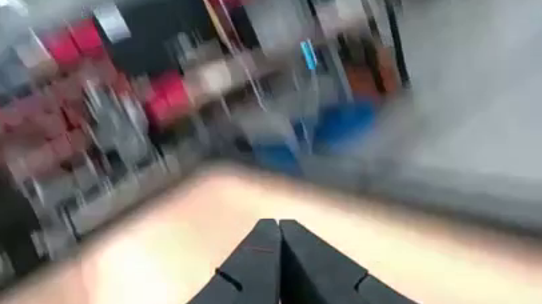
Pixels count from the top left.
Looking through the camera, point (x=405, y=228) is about 42.8 cm away.
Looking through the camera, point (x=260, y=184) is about 68.7 cm away.
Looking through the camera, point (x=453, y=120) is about 278.8 cm away.
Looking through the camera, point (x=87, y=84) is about 222.5 cm away.
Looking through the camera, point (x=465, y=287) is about 33.1 cm away.
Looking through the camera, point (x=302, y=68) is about 369.3 cm away.
